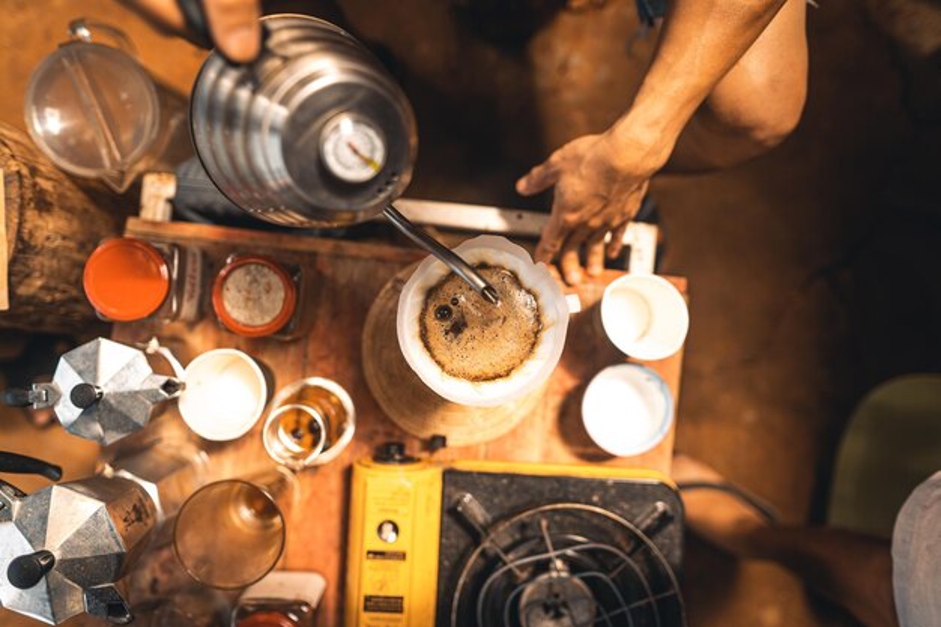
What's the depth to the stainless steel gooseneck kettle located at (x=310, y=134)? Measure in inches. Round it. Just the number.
18
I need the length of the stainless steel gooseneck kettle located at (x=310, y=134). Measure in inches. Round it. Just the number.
11
